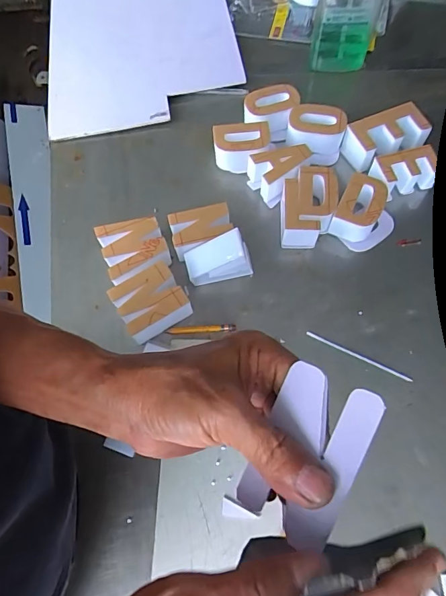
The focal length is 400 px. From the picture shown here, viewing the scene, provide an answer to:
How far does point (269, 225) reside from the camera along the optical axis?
1.931 feet

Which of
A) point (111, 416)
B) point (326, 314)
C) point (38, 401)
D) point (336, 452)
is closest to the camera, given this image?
point (336, 452)

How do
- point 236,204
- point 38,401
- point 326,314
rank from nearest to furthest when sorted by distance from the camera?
point 38,401 → point 326,314 → point 236,204

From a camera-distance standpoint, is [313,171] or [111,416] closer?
[111,416]

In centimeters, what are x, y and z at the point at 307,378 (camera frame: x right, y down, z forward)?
(4.5, 4.3, 21.6)

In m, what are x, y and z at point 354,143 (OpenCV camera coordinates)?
(0.201, -0.236, 0.618)

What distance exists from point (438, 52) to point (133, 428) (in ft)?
2.66

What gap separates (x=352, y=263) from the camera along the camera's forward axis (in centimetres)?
56.6

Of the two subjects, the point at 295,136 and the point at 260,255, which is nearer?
the point at 260,255

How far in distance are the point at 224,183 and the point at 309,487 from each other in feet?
1.69

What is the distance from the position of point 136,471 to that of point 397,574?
0.36m

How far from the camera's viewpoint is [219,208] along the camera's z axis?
1.792 feet

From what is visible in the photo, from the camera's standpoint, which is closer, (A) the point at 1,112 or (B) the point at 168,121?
(B) the point at 168,121

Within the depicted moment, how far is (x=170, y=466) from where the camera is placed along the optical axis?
1.532 ft

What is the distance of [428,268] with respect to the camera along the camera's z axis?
54.6 centimetres

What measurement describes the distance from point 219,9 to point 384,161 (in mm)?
459

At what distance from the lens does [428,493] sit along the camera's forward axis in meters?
0.45

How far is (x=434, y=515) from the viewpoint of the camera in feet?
1.44

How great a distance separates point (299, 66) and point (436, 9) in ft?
1.13

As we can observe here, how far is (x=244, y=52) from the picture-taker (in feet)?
2.39

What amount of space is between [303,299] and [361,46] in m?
0.45

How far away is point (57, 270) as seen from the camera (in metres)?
0.60

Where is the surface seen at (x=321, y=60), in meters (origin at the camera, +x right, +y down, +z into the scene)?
(0.171, -0.412, 0.702)
